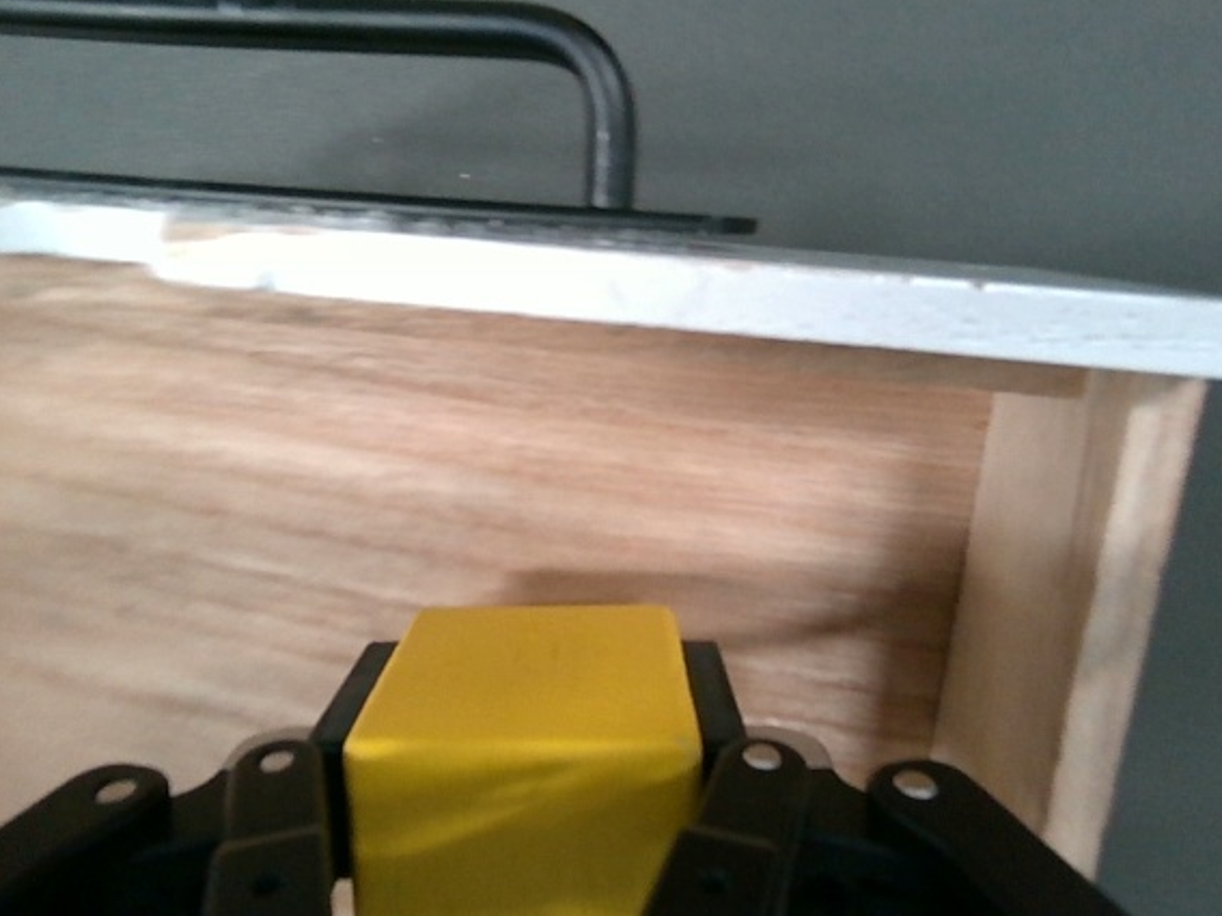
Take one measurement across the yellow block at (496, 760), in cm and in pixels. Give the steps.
Physical span: about 4.6 cm
Edges: (345, 760), (699, 760)
Span in pixels = 699 - 345 = 354 px
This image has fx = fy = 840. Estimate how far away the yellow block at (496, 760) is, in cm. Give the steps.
Depth = focal length * physical span / span in pixels = 840 * 4.6 / 354 = 10.9 cm
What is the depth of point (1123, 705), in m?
0.118
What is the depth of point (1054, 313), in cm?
9.7
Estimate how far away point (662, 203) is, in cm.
26.5
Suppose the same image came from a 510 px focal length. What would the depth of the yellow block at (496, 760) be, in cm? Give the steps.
Depth = focal length * physical span / span in pixels = 510 * 4.6 / 354 = 6.6 cm
